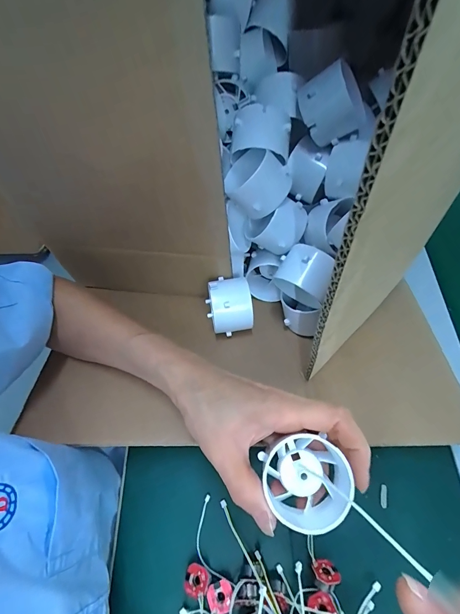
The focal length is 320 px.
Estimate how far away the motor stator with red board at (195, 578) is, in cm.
24.7
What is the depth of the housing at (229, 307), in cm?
29.8
